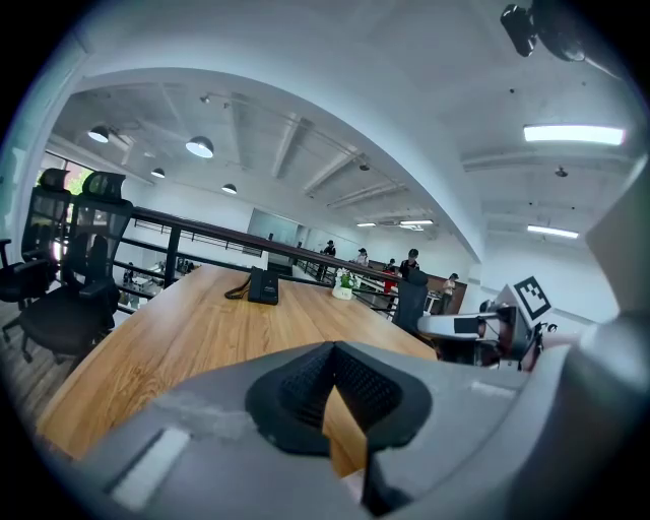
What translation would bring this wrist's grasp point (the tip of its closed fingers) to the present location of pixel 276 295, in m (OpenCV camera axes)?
(-0.221, 0.092, 0.513)

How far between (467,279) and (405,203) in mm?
3155

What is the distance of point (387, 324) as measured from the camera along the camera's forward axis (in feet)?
2.485

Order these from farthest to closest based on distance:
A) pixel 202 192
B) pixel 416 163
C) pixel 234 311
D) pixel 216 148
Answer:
1. pixel 202 192
2. pixel 216 148
3. pixel 416 163
4. pixel 234 311

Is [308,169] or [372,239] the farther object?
[372,239]

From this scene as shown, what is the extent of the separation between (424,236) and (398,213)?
1404mm

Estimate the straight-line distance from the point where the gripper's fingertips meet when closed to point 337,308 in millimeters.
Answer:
727

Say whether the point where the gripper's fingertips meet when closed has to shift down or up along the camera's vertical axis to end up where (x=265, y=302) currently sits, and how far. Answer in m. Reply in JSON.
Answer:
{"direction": "down", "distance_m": 0.111}

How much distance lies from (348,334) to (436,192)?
231.6 centimetres

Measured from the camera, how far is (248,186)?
528.9 cm

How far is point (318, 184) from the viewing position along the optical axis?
15.882 feet

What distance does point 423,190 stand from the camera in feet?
5.600

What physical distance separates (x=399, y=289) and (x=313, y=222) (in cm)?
545.7

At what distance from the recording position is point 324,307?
75.7cm

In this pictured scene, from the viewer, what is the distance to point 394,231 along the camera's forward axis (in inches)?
240.80

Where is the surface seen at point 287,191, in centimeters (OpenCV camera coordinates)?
(-161.3, -286.4, 589.5)

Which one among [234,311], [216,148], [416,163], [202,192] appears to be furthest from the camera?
[202,192]

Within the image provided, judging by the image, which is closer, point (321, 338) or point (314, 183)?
point (321, 338)

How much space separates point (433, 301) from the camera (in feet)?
13.216

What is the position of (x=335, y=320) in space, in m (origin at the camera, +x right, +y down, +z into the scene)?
(0.037, 0.258, 0.637)

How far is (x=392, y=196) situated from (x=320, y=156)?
2.460 m

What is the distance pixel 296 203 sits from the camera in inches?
240.80

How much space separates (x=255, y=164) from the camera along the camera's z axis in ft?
15.132

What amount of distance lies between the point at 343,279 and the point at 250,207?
6062 millimetres

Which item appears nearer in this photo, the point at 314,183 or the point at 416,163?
the point at 416,163

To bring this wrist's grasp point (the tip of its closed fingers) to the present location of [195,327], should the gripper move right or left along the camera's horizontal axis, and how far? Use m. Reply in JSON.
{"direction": "left", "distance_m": 0.341}

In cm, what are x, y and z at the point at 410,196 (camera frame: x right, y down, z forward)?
(245.6, -189.5, 399.2)
